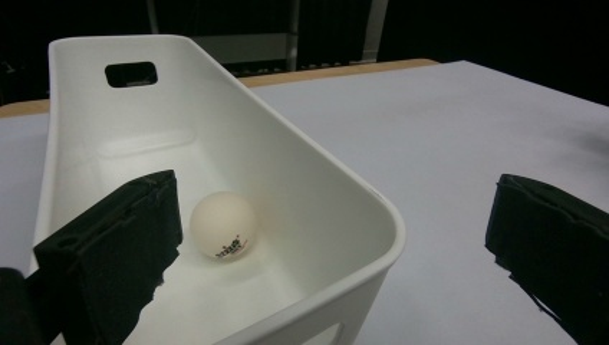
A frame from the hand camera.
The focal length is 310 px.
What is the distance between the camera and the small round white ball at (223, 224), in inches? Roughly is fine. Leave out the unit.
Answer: 7
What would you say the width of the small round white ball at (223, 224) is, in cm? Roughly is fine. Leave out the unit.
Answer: 4
